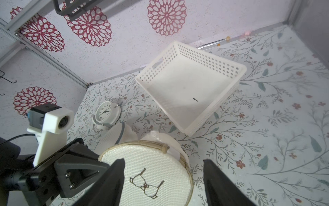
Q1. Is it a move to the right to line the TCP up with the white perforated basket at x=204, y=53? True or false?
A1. True

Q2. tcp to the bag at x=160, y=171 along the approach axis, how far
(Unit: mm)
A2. 48 millimeters

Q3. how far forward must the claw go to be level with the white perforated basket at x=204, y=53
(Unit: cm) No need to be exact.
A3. 39 centimeters

